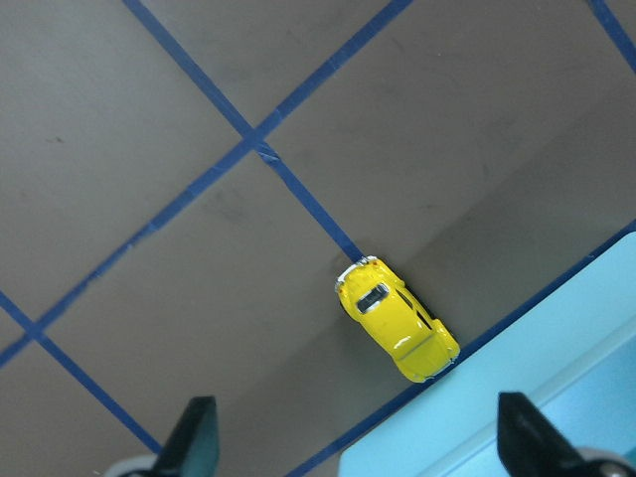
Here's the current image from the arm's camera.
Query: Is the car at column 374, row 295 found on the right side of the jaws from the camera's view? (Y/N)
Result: Y
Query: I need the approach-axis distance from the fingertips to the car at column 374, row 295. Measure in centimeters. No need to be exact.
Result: 17
